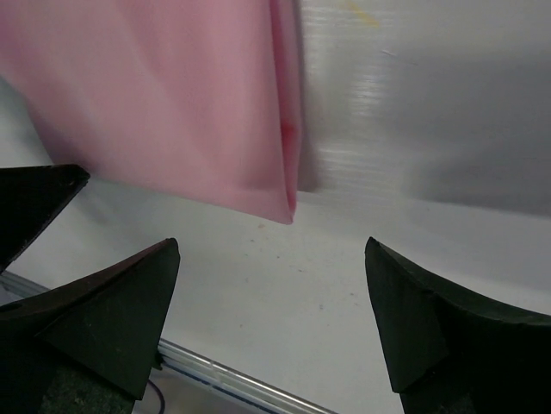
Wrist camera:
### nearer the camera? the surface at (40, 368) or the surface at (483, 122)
the surface at (40, 368)

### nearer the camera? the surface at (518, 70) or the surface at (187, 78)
the surface at (518, 70)

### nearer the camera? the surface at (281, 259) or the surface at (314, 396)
the surface at (281, 259)

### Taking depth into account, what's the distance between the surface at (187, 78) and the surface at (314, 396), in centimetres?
33.0 cm

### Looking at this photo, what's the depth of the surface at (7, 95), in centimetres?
25.9 cm

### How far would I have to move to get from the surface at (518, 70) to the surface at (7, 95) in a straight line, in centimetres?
33.0 cm

